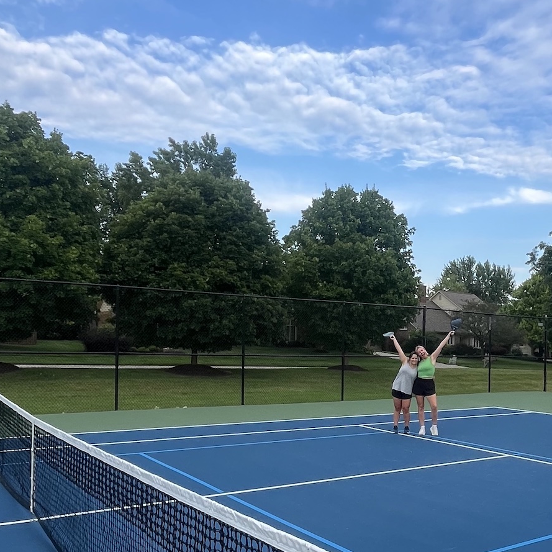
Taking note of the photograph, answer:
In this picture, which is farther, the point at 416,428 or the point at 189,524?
the point at 416,428

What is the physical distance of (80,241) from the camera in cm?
2149

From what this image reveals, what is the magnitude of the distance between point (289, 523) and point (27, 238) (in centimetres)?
1552

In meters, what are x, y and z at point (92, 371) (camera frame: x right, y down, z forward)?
(-5.69, 2.97, 19.67)

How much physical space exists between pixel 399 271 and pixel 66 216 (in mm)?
17718

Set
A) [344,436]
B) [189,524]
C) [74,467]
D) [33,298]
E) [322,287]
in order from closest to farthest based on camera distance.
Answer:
[189,524], [74,467], [344,436], [33,298], [322,287]

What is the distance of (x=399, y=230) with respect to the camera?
117ft

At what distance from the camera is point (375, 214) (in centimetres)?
3544

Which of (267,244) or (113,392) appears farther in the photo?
(267,244)

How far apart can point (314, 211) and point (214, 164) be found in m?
6.74

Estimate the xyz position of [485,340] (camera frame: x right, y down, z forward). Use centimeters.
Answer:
(1049, 323, 3200)

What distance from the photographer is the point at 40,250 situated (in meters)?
19.1

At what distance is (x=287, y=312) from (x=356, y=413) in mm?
8940

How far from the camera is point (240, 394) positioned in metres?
18.8

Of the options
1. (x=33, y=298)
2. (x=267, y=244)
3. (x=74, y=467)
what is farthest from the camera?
(x=267, y=244)

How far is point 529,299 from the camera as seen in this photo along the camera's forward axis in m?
53.0

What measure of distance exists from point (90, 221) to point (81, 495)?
59.0 ft

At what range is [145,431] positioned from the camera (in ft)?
36.3

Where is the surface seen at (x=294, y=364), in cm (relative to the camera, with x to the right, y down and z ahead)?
(84, 398, 2875)

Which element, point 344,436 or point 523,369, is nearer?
point 344,436

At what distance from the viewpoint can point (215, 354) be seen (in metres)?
22.2

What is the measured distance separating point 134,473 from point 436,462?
234 inches

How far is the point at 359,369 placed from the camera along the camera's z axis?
2822 centimetres
